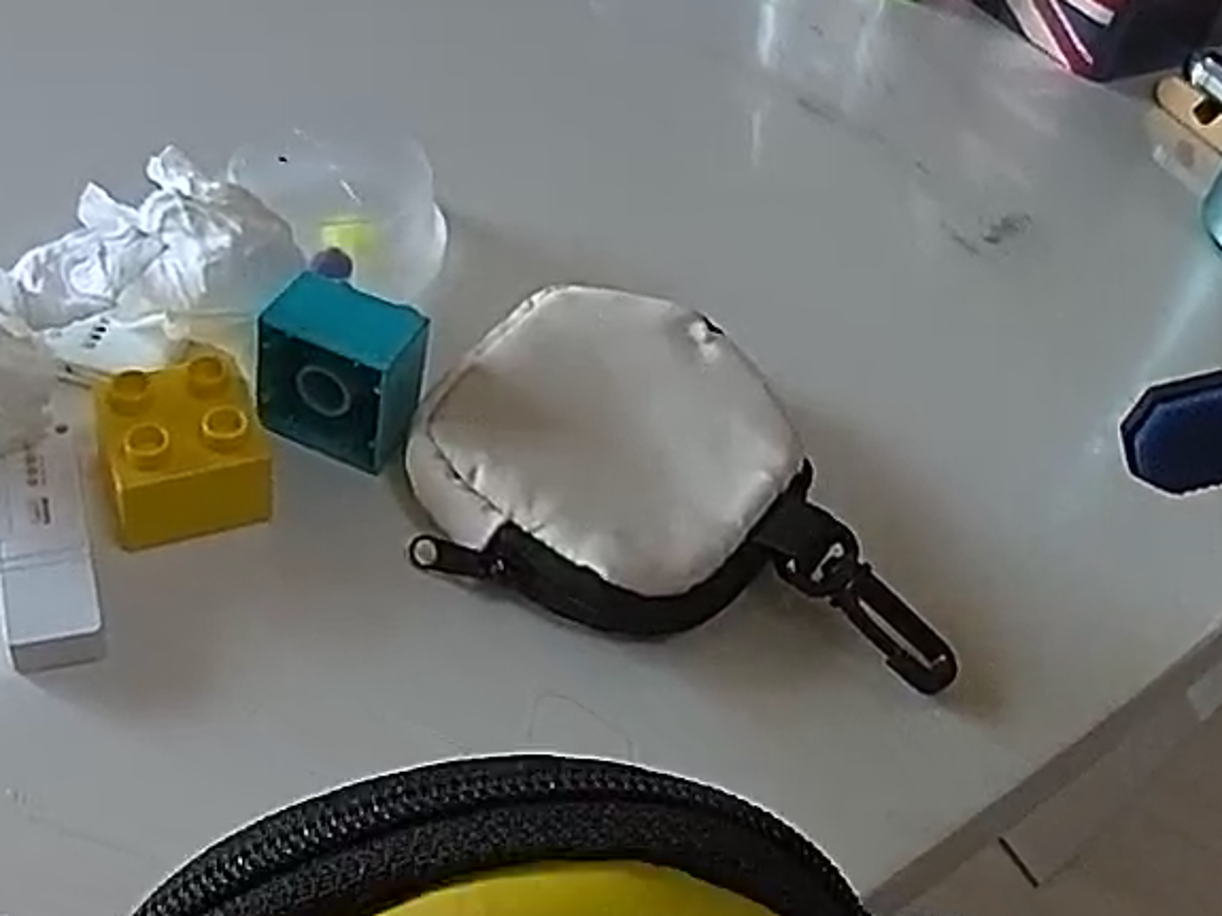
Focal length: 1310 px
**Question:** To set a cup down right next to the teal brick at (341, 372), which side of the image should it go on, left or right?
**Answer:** left

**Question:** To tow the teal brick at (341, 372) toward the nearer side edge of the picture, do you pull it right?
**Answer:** no

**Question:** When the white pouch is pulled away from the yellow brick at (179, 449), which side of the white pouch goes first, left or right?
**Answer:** right

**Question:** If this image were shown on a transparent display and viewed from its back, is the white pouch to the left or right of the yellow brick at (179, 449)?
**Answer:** left

